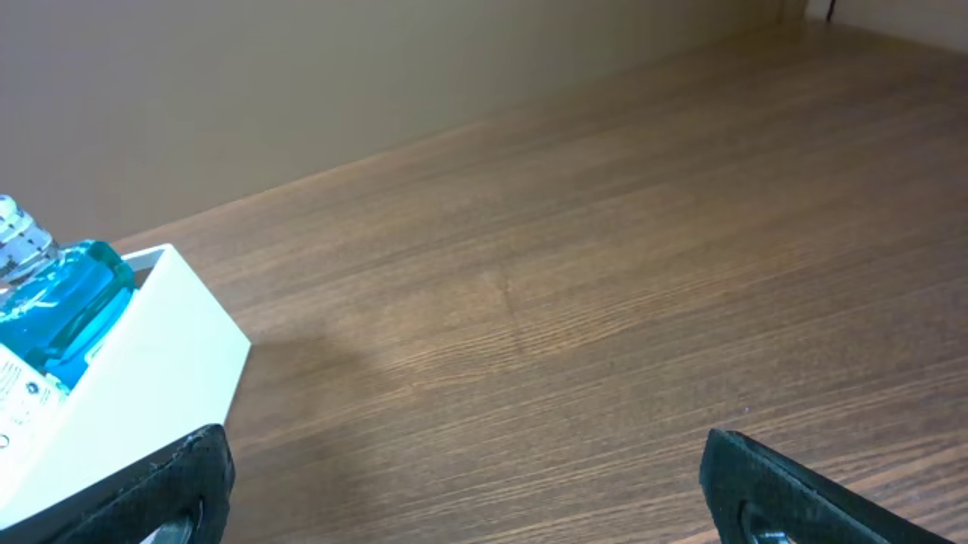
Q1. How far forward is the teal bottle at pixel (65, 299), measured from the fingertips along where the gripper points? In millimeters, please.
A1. 147 millimeters

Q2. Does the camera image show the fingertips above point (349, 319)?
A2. no

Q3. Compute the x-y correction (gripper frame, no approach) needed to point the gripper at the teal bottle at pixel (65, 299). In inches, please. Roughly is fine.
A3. left by 8 inches; down by 2 inches

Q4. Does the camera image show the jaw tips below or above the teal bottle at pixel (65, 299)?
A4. below

